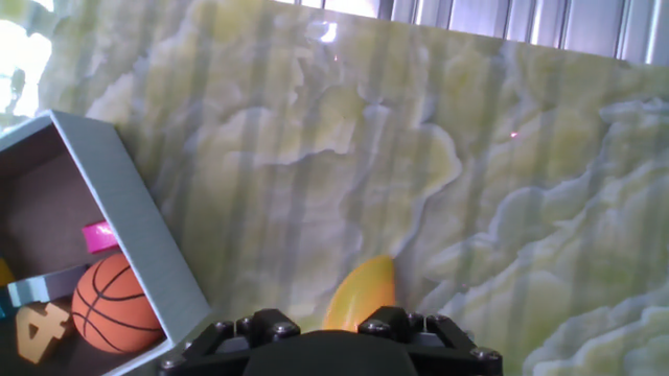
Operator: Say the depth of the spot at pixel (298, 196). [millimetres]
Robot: ~322 millimeters
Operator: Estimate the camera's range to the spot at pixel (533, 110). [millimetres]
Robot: ~320 millimeters
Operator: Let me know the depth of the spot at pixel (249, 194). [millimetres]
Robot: ~322 millimeters
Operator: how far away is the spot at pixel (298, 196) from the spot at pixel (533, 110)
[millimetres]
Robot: ~170 millimeters
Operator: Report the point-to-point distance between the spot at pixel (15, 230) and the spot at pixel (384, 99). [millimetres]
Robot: ~266 millimeters
